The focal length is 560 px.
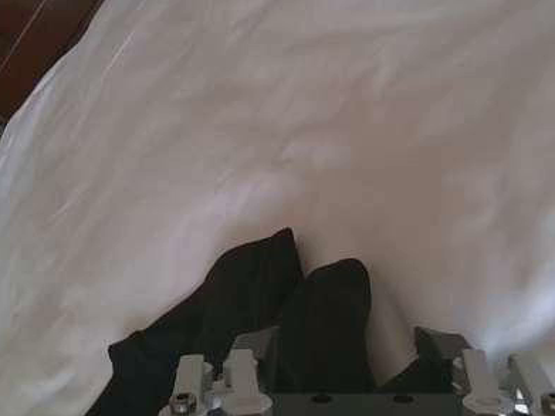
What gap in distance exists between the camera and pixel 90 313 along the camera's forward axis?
499 mm

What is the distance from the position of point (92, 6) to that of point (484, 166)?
106.09 inches

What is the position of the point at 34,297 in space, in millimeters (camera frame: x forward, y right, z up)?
(623, -262, -97)

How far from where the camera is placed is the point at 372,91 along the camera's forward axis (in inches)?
13.60

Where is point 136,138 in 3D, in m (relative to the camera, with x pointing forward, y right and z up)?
(0.620, -0.151, 0.076)

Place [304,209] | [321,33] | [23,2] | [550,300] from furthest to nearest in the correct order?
[23,2], [321,33], [304,209], [550,300]

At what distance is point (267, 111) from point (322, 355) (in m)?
0.237

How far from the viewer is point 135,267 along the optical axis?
18.64 inches

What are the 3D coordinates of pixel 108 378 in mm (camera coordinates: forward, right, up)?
(427, -126, -128)

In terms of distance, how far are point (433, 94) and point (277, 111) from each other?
14.9 cm

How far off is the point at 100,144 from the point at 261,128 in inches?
14.18

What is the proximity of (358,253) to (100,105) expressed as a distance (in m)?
0.622

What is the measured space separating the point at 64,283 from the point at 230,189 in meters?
0.253

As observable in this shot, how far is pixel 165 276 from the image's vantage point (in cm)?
43.1

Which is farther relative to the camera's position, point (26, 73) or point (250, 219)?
point (26, 73)

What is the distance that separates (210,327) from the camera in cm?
33.2

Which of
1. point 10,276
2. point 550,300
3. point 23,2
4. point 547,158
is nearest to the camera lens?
point 550,300

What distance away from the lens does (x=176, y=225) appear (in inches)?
17.92

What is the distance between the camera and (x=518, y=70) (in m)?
0.260

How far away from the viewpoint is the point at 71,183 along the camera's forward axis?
727 millimetres

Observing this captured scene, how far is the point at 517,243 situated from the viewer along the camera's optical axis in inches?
8.49

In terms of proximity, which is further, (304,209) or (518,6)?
(304,209)

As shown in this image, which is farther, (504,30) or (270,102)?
(270,102)
